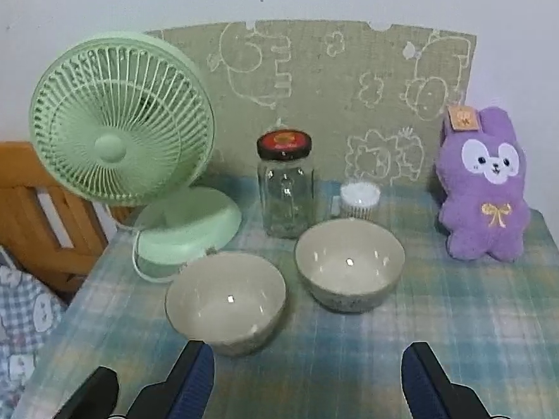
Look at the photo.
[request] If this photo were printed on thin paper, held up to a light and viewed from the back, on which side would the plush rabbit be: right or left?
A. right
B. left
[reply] B
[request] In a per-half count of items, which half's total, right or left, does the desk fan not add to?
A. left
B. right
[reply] B
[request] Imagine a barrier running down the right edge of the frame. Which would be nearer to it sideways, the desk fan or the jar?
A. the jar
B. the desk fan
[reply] A
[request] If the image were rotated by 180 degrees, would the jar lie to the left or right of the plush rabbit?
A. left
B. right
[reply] B
